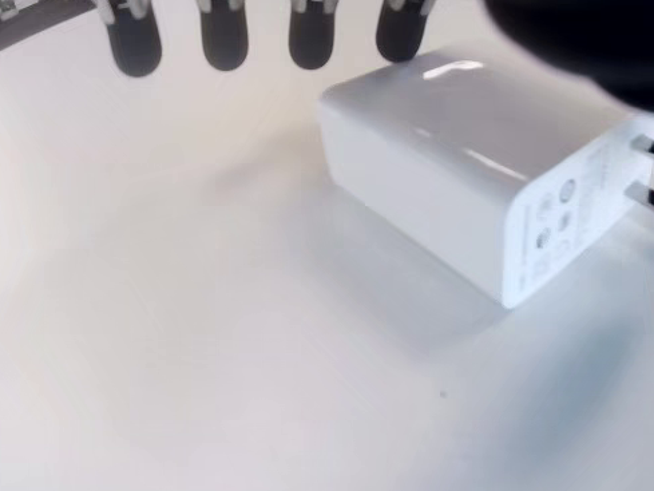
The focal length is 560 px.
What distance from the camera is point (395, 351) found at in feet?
0.344

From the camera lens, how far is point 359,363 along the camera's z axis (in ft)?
0.340

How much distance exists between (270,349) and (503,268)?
48 mm

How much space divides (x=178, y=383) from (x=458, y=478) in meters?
0.057

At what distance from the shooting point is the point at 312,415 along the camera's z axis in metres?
0.096

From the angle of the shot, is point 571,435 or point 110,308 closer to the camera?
point 571,435

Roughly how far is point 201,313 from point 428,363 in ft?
0.167

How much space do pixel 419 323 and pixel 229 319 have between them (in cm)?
4.0

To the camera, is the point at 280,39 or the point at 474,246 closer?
the point at 474,246

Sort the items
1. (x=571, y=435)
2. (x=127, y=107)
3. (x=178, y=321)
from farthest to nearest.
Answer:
(x=127, y=107) > (x=178, y=321) > (x=571, y=435)

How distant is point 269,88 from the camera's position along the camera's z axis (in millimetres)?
216

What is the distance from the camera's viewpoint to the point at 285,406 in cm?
9.8

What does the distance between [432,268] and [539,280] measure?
0.079 ft

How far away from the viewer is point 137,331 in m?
0.119

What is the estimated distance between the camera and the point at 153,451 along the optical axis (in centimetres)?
9.3

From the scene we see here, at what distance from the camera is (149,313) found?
12.3cm

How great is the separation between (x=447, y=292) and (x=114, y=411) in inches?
2.84

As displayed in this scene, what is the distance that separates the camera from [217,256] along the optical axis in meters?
0.136

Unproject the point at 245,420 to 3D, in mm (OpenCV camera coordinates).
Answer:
(-15, 32, 97)

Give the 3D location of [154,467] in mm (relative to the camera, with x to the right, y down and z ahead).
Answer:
(-30, 40, 91)

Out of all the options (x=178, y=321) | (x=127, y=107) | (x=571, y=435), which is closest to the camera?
(x=571, y=435)

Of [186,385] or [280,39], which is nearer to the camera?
[186,385]

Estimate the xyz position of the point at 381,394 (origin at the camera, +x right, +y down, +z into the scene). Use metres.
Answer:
(0.010, 0.027, 0.098)
